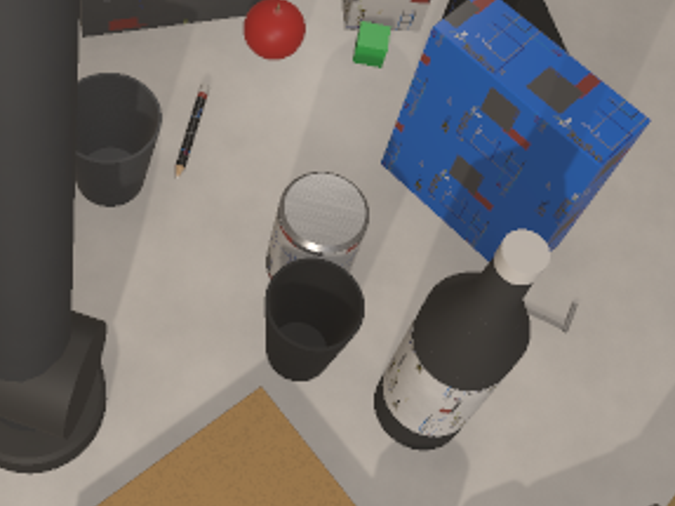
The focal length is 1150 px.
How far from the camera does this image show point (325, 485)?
3.037 ft

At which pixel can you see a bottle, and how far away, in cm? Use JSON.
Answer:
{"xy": [459, 347], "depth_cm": 80.2}

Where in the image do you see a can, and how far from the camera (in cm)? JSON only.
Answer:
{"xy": [318, 222], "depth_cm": 93.0}

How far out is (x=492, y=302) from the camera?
0.765 meters

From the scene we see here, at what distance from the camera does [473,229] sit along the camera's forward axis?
1046 mm

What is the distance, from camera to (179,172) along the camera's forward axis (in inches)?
41.17

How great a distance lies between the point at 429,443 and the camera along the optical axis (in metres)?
0.962

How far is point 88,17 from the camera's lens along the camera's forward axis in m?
1.073

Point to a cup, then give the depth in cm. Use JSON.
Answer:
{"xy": [311, 316], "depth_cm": 99.3}
